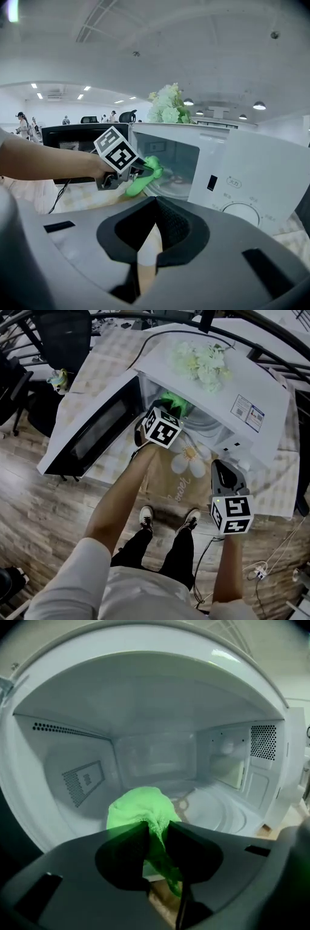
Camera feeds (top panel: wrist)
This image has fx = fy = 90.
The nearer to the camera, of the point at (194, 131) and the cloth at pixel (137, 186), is the point at (194, 131).
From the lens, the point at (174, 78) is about 10.4 feet away.
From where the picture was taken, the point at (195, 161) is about 1.4 feet away.
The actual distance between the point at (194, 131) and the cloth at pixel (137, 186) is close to 0.8 feet.
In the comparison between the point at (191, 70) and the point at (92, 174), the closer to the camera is the point at (92, 174).
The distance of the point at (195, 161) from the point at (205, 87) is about 15.6 feet.
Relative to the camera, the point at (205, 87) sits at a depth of 10.7 feet.
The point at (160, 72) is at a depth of 9.4 feet.
